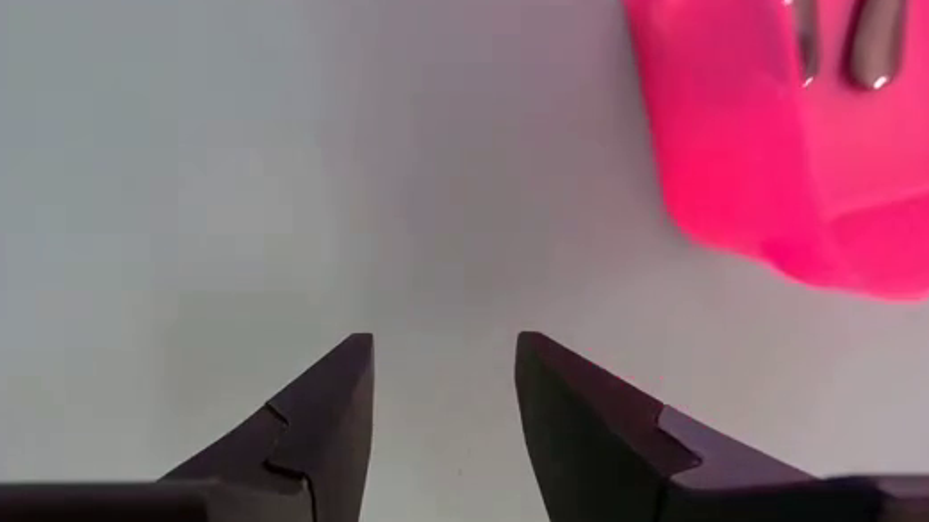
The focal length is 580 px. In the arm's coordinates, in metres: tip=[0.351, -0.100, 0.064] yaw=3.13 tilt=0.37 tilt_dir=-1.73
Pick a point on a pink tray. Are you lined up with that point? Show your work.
Pink tray: pixel (764, 163)
Where the gripper would land: (427, 332)
Offset right in the picture ≈ 0.071 m
Offset up in the picture ≈ 0.043 m
Picture right, in the arm's axes = (cos(yaw), sin(yaw)) = (cos(3.13), sin(3.13)) = (-1.000, 0.012)
Picture up, in the arm's axes = (-sin(yaw), cos(yaw)) = (-0.012, -1.000)
Move = offset right × picture right + offset up × picture up = 0.071 × (-1.000, 0.012) + 0.043 × (-0.012, -1.000) = (-0.072, -0.042) m
Target = tip + move = (0.351, -0.100) + (-0.072, -0.042) = (0.279, -0.142) m
Length of the move = √((-0.072)² + (-0.042)²) = 0.083 m
Lined up (within 0.02 m)? 0.083 ≥ 0.02, so no
